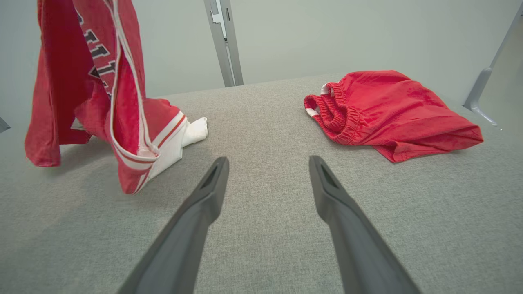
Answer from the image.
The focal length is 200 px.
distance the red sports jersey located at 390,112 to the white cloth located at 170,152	11 inches
